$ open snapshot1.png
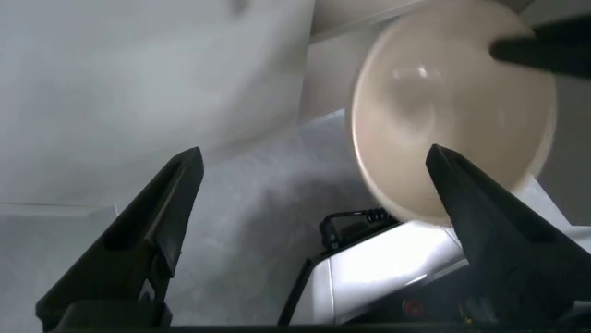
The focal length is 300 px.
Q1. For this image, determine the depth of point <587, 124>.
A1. 47.3cm.

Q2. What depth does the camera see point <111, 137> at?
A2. 29.3cm.

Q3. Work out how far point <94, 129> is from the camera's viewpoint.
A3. 26.7cm.

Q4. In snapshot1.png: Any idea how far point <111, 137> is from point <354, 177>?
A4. 54.4cm.

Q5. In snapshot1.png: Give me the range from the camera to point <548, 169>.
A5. 58.4cm.

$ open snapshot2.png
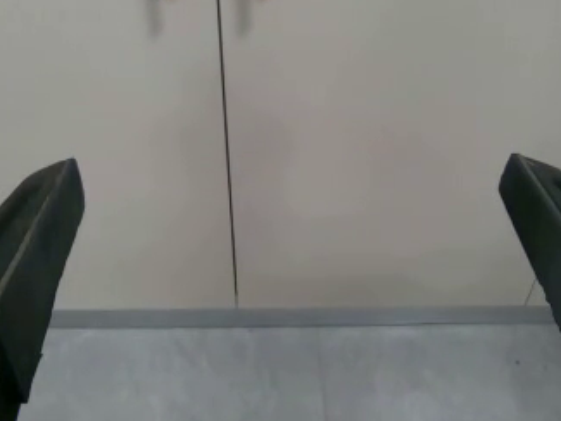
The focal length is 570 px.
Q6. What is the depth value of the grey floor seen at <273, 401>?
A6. 80.3cm.

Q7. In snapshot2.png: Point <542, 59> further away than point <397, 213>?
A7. No.

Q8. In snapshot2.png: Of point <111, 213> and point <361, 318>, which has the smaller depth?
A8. Point <111, 213>.

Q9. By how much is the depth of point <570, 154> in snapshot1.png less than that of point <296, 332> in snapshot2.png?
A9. 36.7cm.

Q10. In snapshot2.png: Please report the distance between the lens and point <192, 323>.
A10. 88.7cm.

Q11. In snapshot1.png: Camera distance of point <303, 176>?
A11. 71.8cm.

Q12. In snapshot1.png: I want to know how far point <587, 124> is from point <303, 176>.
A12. 51.4cm.

